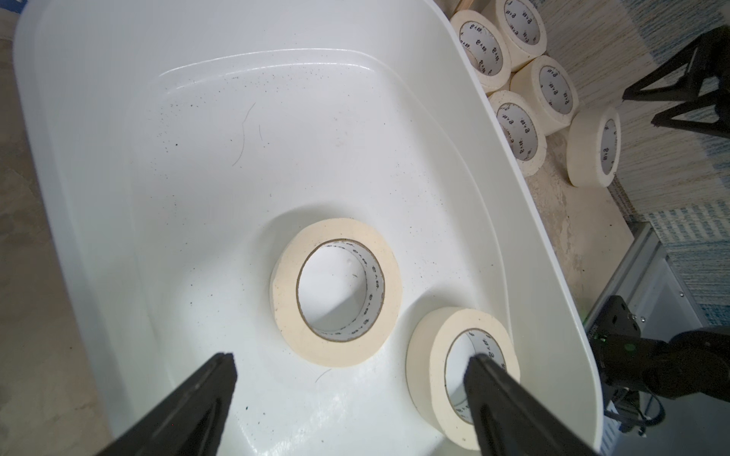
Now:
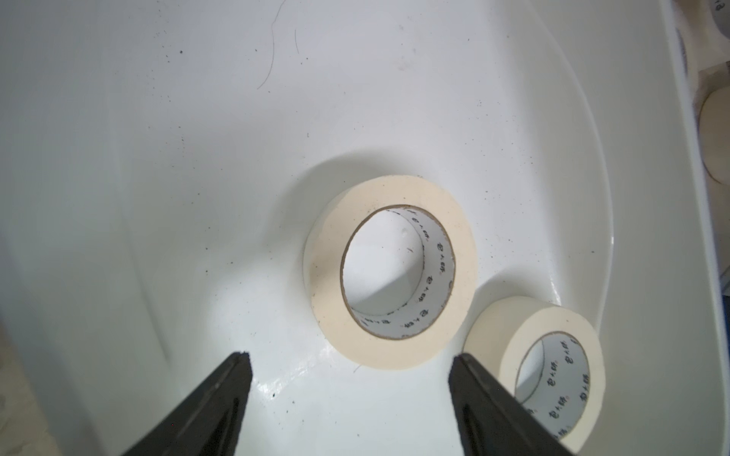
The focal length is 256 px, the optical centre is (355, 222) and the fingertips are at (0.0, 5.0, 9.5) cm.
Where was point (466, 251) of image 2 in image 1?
[391, 269]
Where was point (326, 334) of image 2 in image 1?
[288, 341]
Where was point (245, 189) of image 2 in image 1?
[223, 237]
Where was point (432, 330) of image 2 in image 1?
[371, 332]
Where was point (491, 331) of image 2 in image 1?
[423, 334]
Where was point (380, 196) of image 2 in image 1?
[323, 233]
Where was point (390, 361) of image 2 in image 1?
[340, 360]
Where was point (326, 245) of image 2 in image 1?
[284, 271]
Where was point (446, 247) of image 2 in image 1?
[377, 268]
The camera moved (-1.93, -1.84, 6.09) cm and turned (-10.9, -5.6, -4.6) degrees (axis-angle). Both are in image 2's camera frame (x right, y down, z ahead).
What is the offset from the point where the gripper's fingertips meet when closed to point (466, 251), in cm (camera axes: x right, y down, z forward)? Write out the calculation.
Match in image 1: (391, 269)
Lens distortion: small
With the camera's turn undone = (391, 269) rotated by (10.9, 5.6, 4.6) degrees = (414, 224)
Disparity in x = 414 − 466 = -52 px
Pixels from centre = 414 − 355 = 59 px
Depth = (focal length × move right − pixels from centre × move ahead) ÷ disparity = (256 × (-1.93) − 59 × 6.09) ÷ (-52) = (-494.08 − 359.31) ÷ (-52) = -853.39 ÷ (-52) = 16.4 cm
Right of the camera = (x − centre x) × depth ÷ focal length = (466 − 355) × 16.4 ÷ 256 = 7.1 cm
Down from the camera = (y − centre y) × depth ÷ focal length = (251 − 222) × 16.4 ÷ 256 = 1.9 cm
Offset = (right, down, depth) − fingertips = (7.1, 1.9, 16.4) − (0.0, 5.0, 9.5) = (7.1, -3.1, 6.9) cm
Would the fingertips close on that exact spot? no
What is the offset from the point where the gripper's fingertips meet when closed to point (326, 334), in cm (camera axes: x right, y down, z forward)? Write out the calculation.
Match in image 1: (288, 341)
Lens distortion: small
With the camera's turn undone = (288, 341) rotated by (10.9, 5.6, 4.6) degrees = (311, 280)
Disparity in y = 280 − 334 = -54 px
Pixels from centre = 280 − 222 = 58 px
Depth = (focal length × move down − pixels from centre × move ahead) ÷ disparity = (256 × (-1.84) − 58 × 6.09) ÷ (-54) = (-471.04 − 353.22) ÷ (-54) = -824.26 ÷ (-54) = 15.3 cm
Right of the camera ≈ -1.7 cm
Down from the camera ≈ 6.3 cm
Offset = (right, down, depth) − fingertips = (-1.7, 6.3, 15.3) − (0.0, 5.0, 9.5) = (-1.7, 1.3, 5.8) cm
Would the fingertips close on that exact spot? no
